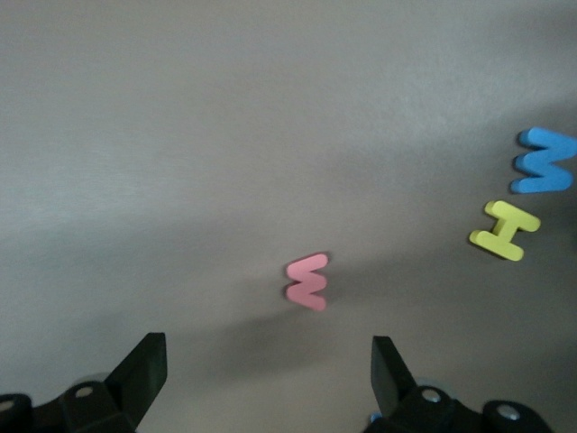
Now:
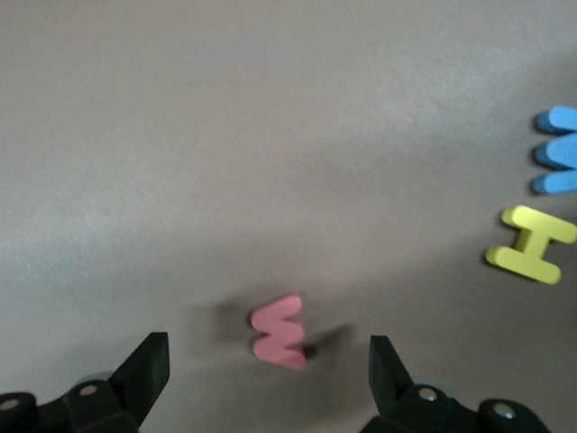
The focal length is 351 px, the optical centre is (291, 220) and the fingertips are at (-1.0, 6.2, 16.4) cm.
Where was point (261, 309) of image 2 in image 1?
[295, 263]
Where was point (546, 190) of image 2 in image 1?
[519, 191]
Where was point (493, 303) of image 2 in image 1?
[471, 273]
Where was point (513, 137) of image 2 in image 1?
[500, 147]
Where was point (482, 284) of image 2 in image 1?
[465, 258]
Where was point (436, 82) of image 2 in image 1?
[447, 99]
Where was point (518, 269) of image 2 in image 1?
[492, 248]
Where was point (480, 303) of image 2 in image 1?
[462, 272]
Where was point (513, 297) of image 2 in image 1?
[487, 269]
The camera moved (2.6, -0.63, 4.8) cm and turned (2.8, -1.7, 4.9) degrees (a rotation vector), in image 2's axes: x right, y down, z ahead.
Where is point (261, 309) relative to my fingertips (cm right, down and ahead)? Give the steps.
Same point in image 1: (295, 263)
Lens distortion: small
With the camera's turn undone = (295, 263) rotated by (-2.8, 1.7, -4.9) degrees = (310, 280)
Shift in x = 310 - 261 = 49 px
Pixels from centre = 310 - 291 = 19 px
Depth = (focal length × move right - pixels from centre × move ahead) / shift = (351 × 2.6 - 19 × 4.8) / 49 = (912.6 - 91.2) / 49 = 821.4 / 49 = 16.8 cm
Right of the camera = (x - centre x) × depth / focal length = (261 - 291) × 16.8 / 351 = -1.4 cm
Down from the camera = (y - centre y) × depth / focal length = (309 - 220) × 16.8 / 351 = 4.3 cm
Offset = (right, down, depth) - fingertips = (-1.4, 4.3, 16.8) - (-1.0, 6.2, 16.4) = (-0.4, -1.9, 0.4) cm
Between the fingers? no
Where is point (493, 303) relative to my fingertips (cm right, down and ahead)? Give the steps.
Same point in image 1: (471, 273)
Lens distortion: small
With the camera's turn undone = (471, 273) rotated by (-2.8, 1.7, -4.9) degrees = (491, 275)
Shift in y = 275 - 303 = -28 px
Pixels from centre = 275 - 220 = 55 px
Depth = (focal length × move down - pixels from centre × move ahead) / shift = (351 × (-0.63) - 55 × 4.8) / (-28) = (-221.13 - 264) / (-28) = -485.13 / (-28) = 17.3 cm
Right of the camera = (x - centre x) × depth / focal length = (493 - 291) × 17.3 / 351 = 10.0 cm
Down from the camera = (y - centre y) × depth / focal length = (303 - 220) × 17.3 / 351 = 4.1 cm
Offset = (right, down, depth) - fingertips = (10.0, 4.1, 17.3) - (-1.0, 6.2, 16.4) = (11.0, -2.1, 0.9) cm
Between the fingers? no
